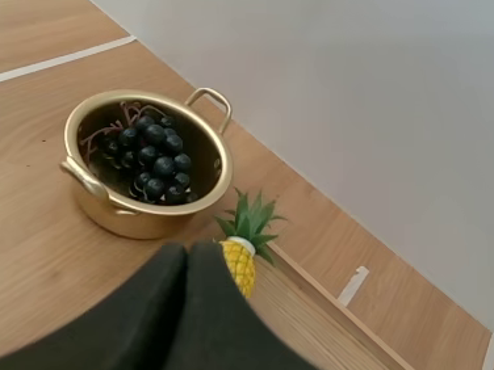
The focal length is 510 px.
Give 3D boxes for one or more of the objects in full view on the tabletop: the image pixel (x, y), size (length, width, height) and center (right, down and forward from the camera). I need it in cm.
gold metal pot: [108, 202], [16.2, 16.0, 8.8], [-10.2, -2.2, 51.4] cm

